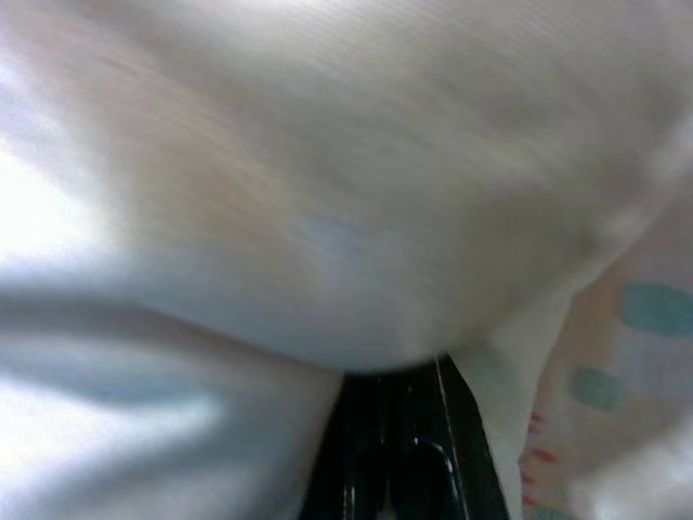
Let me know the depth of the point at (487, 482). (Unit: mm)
66 mm.
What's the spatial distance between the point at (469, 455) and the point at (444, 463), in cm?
0.5 cm.
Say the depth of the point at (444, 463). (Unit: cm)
6.9 cm.
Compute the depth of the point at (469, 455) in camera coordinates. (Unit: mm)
66 mm.
